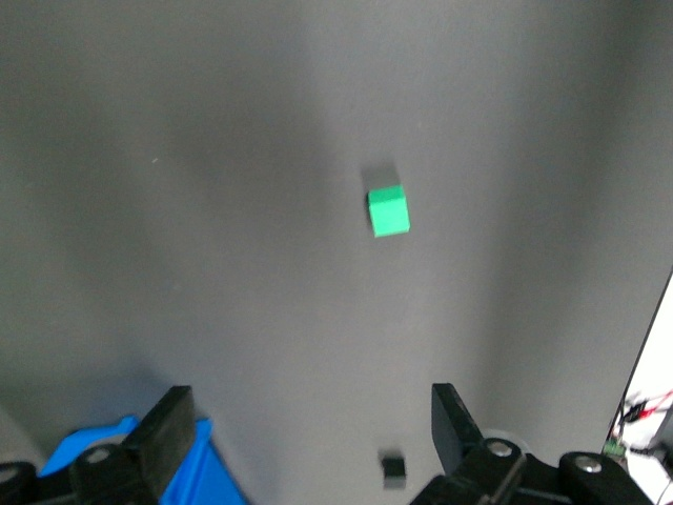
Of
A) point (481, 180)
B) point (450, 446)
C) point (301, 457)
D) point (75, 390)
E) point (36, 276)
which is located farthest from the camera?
point (301, 457)

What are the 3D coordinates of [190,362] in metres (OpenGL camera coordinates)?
(-0.204, -0.144, -0.557)

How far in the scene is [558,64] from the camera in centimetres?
35.4

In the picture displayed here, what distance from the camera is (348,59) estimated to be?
35.6 centimetres

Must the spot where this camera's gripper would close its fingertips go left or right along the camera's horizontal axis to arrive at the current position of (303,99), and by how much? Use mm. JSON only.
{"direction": "left", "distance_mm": 23}

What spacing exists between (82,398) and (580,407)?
0.732 meters

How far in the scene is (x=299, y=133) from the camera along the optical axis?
0.391 m

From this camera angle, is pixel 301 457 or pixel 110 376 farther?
pixel 301 457

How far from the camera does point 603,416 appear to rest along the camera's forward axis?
0.590 metres

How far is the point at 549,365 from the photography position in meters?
0.541

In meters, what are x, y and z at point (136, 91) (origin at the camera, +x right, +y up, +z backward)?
(-0.189, 0.154, -0.375)

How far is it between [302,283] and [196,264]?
125 mm

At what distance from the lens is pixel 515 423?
1.983ft

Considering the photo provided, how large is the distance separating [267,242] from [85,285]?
0.238 meters

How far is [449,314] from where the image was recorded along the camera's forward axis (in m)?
0.500

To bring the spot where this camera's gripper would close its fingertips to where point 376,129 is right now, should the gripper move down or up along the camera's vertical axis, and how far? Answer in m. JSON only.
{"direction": "up", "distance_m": 0.183}

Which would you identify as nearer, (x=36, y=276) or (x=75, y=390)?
(x=36, y=276)

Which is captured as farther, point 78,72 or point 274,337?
point 274,337

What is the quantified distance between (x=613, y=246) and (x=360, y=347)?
317mm

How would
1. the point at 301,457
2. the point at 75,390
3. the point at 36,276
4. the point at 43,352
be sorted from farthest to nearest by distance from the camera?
1. the point at 301,457
2. the point at 75,390
3. the point at 43,352
4. the point at 36,276

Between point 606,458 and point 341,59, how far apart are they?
1.139 feet

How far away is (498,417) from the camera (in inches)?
23.50

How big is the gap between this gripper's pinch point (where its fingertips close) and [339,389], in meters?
0.430

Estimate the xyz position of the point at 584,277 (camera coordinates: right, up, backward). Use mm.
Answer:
(282, -23, -467)

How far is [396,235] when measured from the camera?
0.446 metres

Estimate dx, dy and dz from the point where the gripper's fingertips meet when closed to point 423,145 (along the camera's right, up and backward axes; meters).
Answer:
(0.091, 0.170, -0.230)

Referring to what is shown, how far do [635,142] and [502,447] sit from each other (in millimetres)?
404
